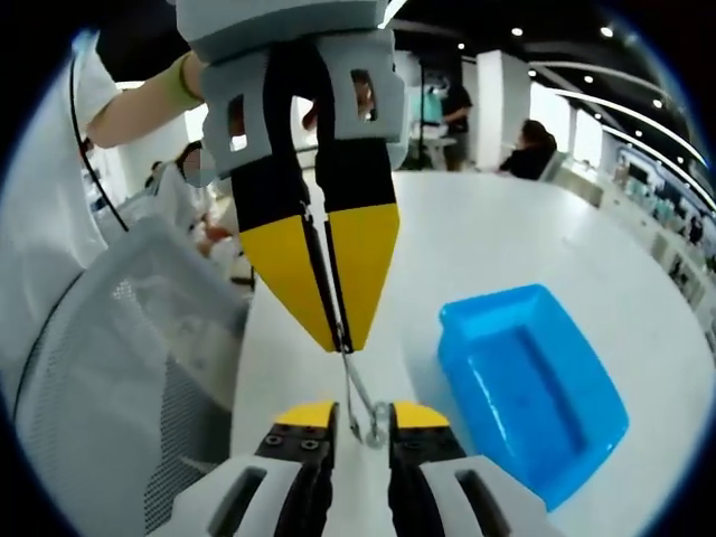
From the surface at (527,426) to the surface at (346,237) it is 20.2 cm.
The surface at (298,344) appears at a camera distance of 21.9 cm.
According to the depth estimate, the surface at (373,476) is 12.7 cm from the camera.
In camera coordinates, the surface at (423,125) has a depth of 140.2 cm.
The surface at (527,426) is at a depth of 13.3 cm.
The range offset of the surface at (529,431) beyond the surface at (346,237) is 5.9 cm.
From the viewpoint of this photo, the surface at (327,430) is 7.8 cm away.
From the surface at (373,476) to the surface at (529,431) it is 13.0 cm.
